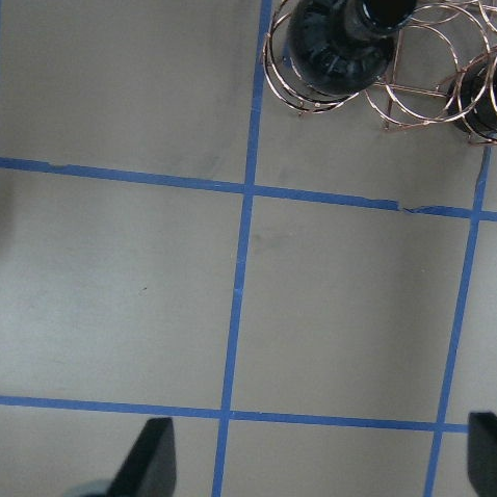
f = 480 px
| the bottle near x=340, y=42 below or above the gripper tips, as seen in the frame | above |
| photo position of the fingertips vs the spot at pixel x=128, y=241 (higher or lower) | lower |
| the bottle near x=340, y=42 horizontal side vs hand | right |
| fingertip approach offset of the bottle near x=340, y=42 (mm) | 129 |
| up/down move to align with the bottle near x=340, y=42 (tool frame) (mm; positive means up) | 165 |
